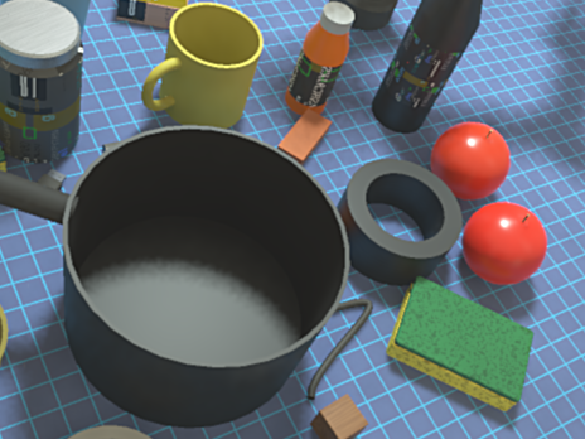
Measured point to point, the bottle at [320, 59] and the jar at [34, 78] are 10.6 inches apart.
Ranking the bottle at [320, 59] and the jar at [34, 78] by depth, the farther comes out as the bottle.
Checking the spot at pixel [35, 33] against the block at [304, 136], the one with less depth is the spot at pixel [35, 33].
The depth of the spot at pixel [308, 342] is 19.8 inches.
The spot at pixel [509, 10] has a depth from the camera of 39.1 inches.
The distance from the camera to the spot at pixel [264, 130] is 29.7 inches.
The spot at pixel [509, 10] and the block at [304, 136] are 16.4 inches apart.
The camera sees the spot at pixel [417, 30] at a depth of 28.1 inches.
